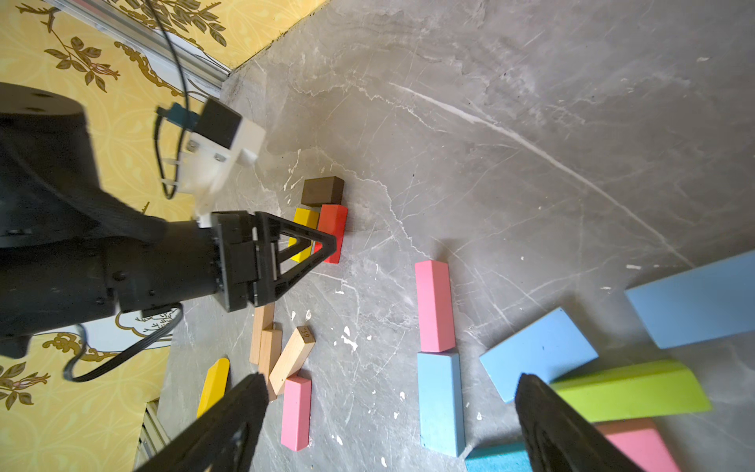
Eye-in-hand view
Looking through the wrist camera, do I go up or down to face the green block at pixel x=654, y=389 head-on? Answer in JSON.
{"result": "down"}

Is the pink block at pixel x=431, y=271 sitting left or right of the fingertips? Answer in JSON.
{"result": "right"}

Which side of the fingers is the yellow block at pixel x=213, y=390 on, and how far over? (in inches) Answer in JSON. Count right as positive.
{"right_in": -9.7}

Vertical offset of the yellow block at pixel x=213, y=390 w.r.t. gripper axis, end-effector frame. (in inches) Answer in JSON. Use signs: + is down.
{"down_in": 10.3}

